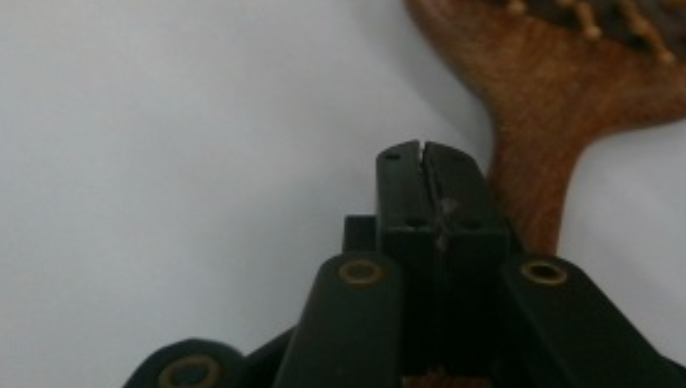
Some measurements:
### Give me the depth of point 418,328.
It's 7.8 cm away.

### What depth would a depth sensor at the camera report for point 594,89?
Roughly 9.3 cm from the viewpoint.

### Depth to point 23,81, please.
That's 12.3 cm.

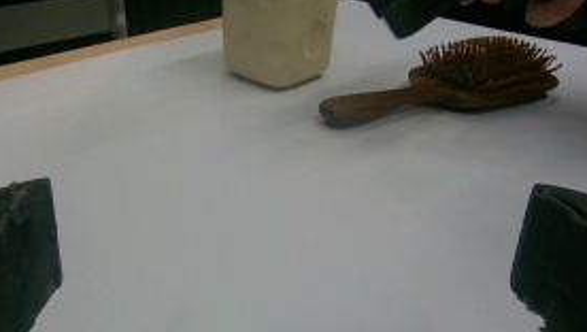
### Give me the depth of point 324,92.
It's 42.1 cm away.

### What depth would a depth sensor at the camera report for point 58,307?
Roughly 19.1 cm from the viewpoint.

### Depth to point 522,167, please.
That's 33.4 cm.

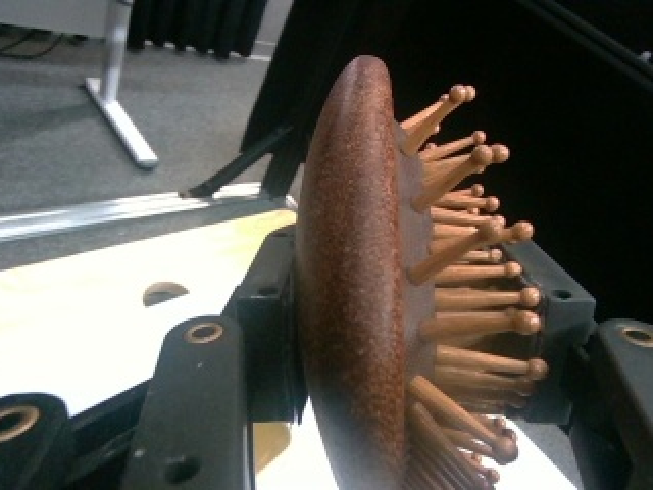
### Give me the depth of point 456,358.
It's 8.1 cm away.

### What depth would a depth sensor at the camera report for point 419,395?
Roughly 7.5 cm from the viewpoint.

### Depth to point 384,264, please.
That's 6.8 cm.

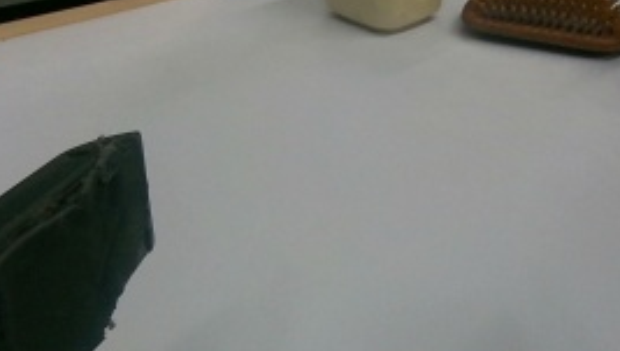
### Give me the depth of point 35,29.
It's 41.4 cm away.

### What depth would a depth sensor at the camera report for point 247,8?
Roughly 44.8 cm from the viewpoint.

### Depth to point 268,296, please.
That's 20.0 cm.

